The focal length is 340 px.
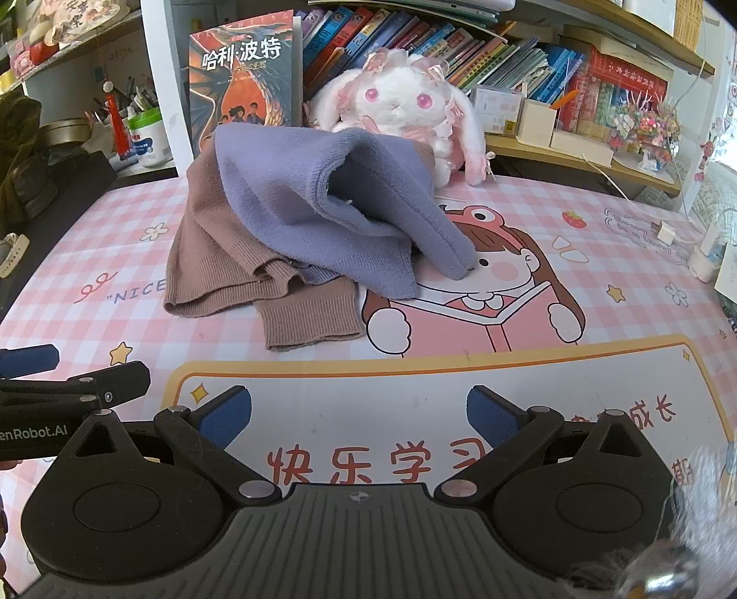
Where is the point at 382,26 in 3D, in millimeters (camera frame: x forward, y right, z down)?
(373, 38, -406)

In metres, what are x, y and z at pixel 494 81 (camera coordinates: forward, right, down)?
(0.422, 0.216, -0.352)

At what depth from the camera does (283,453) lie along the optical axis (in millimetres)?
196

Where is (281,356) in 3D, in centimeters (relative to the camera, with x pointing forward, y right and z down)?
(24.6, -5.4, 3.6)

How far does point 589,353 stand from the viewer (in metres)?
0.240

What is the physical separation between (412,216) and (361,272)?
6.1 centimetres

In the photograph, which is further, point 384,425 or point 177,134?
point 177,134

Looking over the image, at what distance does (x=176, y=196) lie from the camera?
0.426m

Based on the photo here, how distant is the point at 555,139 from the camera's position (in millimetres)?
437

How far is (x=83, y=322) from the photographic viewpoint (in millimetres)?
268

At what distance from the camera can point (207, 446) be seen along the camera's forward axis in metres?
0.069

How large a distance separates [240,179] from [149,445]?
0.223 meters

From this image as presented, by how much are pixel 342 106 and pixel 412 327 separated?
0.934ft

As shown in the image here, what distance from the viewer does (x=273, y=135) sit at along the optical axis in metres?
0.209

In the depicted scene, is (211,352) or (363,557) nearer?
(363,557)

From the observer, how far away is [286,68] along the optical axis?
334 millimetres

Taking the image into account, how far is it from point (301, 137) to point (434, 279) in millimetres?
167

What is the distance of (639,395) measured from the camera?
8.17 inches

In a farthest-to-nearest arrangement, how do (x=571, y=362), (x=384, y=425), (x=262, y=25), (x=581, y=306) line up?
(x=262, y=25), (x=581, y=306), (x=571, y=362), (x=384, y=425)

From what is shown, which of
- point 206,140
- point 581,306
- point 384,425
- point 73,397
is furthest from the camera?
point 206,140

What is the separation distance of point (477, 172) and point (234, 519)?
43.3 cm

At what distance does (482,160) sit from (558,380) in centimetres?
28.1

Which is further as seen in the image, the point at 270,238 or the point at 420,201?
the point at 270,238
